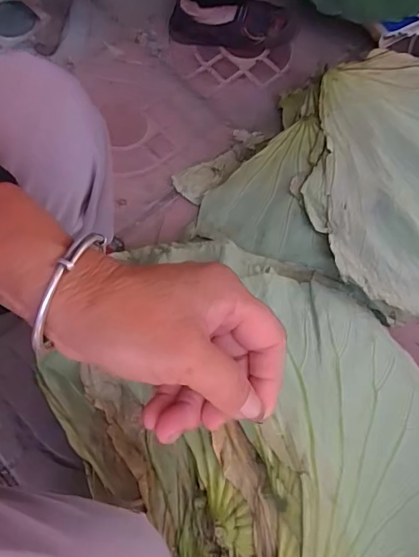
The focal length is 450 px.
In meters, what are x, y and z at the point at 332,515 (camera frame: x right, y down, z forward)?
(0.116, 0.228, 0.458)

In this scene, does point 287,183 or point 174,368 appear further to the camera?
point 287,183

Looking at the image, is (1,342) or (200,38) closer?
(1,342)

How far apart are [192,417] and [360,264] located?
0.516 metres

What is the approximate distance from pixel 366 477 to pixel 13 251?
456mm

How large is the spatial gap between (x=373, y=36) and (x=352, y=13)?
75 millimetres

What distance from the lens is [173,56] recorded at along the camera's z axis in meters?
0.858

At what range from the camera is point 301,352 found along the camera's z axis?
55.6 centimetres

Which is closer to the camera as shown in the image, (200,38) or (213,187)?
(213,187)

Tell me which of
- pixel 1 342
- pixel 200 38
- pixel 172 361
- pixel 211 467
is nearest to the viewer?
pixel 172 361

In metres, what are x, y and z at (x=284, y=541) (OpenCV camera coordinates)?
(0.065, 0.237, 0.425)

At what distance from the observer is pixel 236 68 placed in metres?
0.858

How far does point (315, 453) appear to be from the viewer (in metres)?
0.477

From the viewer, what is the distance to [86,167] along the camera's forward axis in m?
0.311

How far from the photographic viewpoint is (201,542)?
0.444 metres

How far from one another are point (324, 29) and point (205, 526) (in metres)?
0.854

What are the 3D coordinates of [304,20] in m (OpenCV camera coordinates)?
(0.175, -0.488, 0.853)

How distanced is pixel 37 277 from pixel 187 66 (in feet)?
2.507

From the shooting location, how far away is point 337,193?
694mm

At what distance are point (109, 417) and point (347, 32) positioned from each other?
0.801 metres

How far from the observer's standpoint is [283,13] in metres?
0.868

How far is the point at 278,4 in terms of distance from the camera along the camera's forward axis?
85.7cm

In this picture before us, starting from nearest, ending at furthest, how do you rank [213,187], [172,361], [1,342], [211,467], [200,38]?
[172,361]
[211,467]
[1,342]
[213,187]
[200,38]
